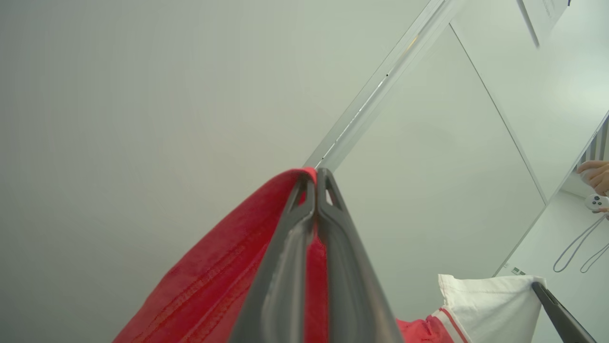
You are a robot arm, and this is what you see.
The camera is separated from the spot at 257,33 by 417 millimeters.
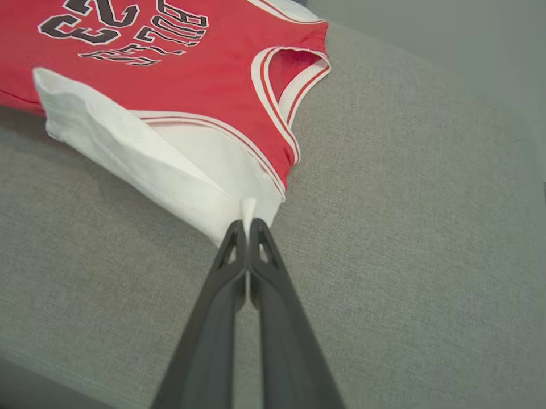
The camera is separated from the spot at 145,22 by 283 millimeters.
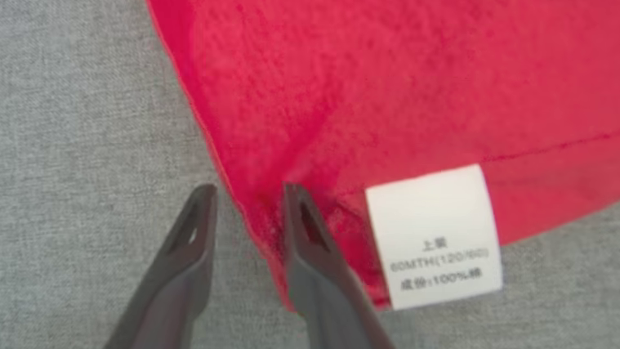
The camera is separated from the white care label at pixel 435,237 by 99 millimeters.
